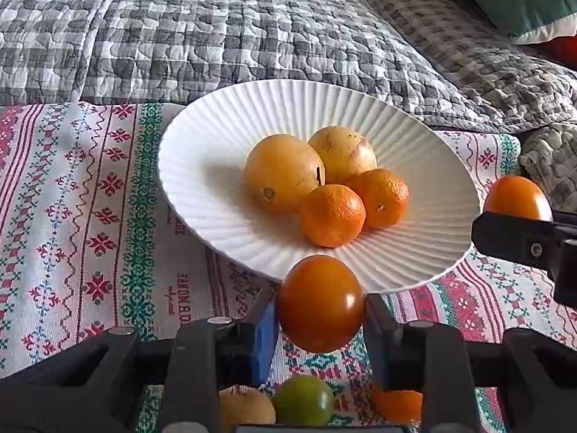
Which is physically smaller: the orange tomato near (321, 296), or the tan round fruit near (284, 169)?
The orange tomato
left or right: which way does the white ribbed plate near (206, 145) go to reach the green tomato near (304, 400)?
Right
Is the white ribbed plate near (206, 145) farther from or closer to the camera than the green tomato near (304, 400)? State which.
Farther
Given the location of the orange tomato near (321, 296), what camera-frame translation (left/right, up/down, forward/back) would bring the white ribbed plate near (206, 145) to it? Use m.
0.076 meters to the right, 0.066 meters down, 0.154 meters back
Vertical direction only, in the image: which way is the orange tomato near (321, 296) from the tan round fruit near (284, 169), up or down?
Down
